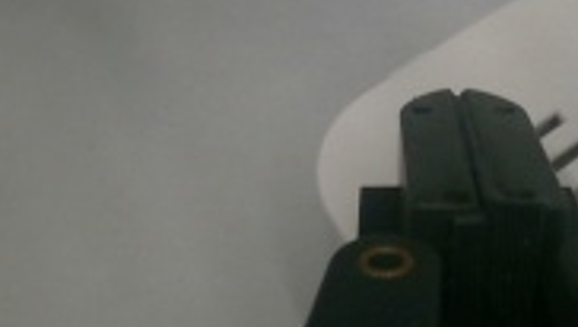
- How far back from the lens is the spot at pixel (144, 115)? Answer in a sentence.
- The scene depth at the spot at pixel (144, 115) is 16.9 centimetres.
- How far from the camera would you say the spot at pixel (87, 233) is? Answer in a sentence.
- The spot at pixel (87, 233) appears at a camera distance of 16.1 centimetres.
- For this image, is the spot at pixel (242, 160) less than 30 centimetres away from the camera?
- yes
- The spot at pixel (312, 157): more than 40 centimetres from the lens or not?
- no
- So is the spot at pixel (573, 147) further from the camera than 23 centimetres, would you say?
- no
